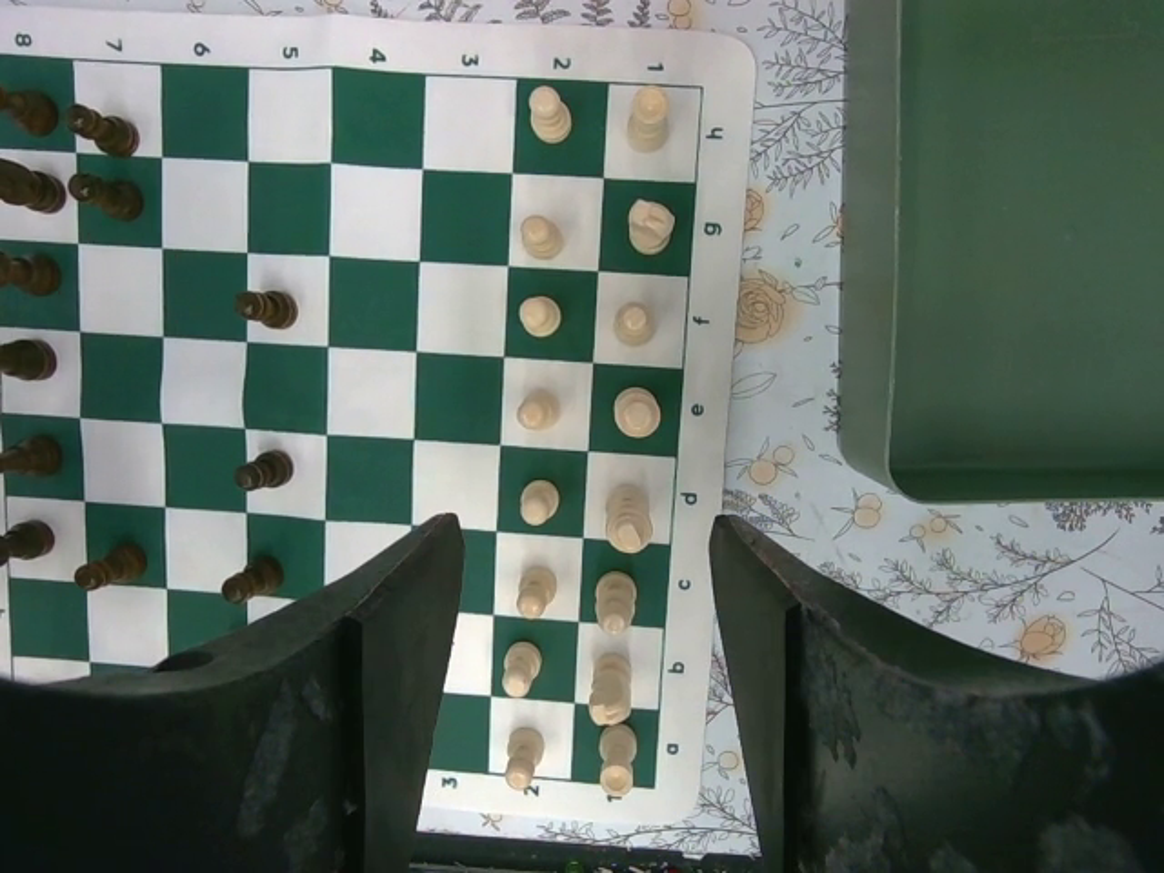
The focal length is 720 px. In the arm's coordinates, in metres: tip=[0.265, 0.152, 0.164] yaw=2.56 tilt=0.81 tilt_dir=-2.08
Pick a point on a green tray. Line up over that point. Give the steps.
Green tray: at (1004, 268)
Going straight down, the gripper lands at: (615, 468)
Gap right in the image: about 0.157 m
Gap up in the image: about 0.080 m
Image right, in the arm's axes = (cos(yaw), sin(yaw)) = (cos(2.56), sin(2.56)) = (-0.836, 0.549)
Image up, in the arm's axes = (-sin(yaw), cos(yaw)) = (-0.549, -0.836)
Move = gap right * image right + gap up * image up = 0.157 * (-0.836, 0.549) + 0.080 * (-0.549, -0.836) = (-0.175, 0.019) m
Goal = tip + move = (0.265, 0.152) + (-0.175, 0.019) = (0.090, 0.171) m
Length of the move = sqrt((-0.175)^2 + 0.019^2) = 0.176 m
Lined up already (within 0.02 m)? 0.176 >= 0.02, so no
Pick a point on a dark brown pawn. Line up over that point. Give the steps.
Dark brown pawn: at (122, 564)
Going straight down, the gripper lands at: (615, 468)
Gap right in the image: about -0.213 m
Gap up in the image: about -0.041 m
Image right, in the arm's axes = (cos(yaw), sin(yaw)) = (cos(2.56), sin(2.56)) = (-0.836, 0.549)
Image up, in the arm's axes = (-sin(yaw), cos(yaw)) = (-0.549, -0.836)
Move = gap right * image right + gap up * image up = -0.213 * (-0.836, 0.549) + (-0.041) * (-0.549, -0.836) = (0.201, -0.083) m
Goal = tip + move = (0.265, 0.152) + (0.201, -0.083) = (0.466, 0.069) m
Length of the move = sqrt(0.201^2 + (-0.083)^2) = 0.217 m
Lined up already (within 0.02 m)? 0.217 >= 0.02, so no
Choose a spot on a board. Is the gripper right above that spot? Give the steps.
Board: at (350, 164)
Going straight down, the gripper lands at: (615, 468)
Gap right in the image: about -0.108 m
Gap up in the image: about 0.126 m
Image right, in the arm's axes = (cos(yaw), sin(yaw)) = (cos(2.56), sin(2.56)) = (-0.836, 0.549)
Image up, in the arm's axes = (-sin(yaw), cos(yaw)) = (-0.549, -0.836)
Move = gap right * image right + gap up * image up = -0.108 * (-0.836, 0.549) + 0.126 * (-0.549, -0.836) = (0.021, -0.165) m
Goal = tip + move = (0.265, 0.152) + (0.021, -0.165) = (0.286, -0.013) m
Length of the move = sqrt(0.021^2 + (-0.165)^2) = 0.166 m
Lined up (within 0.02 m)? 0.166 >= 0.02, so no
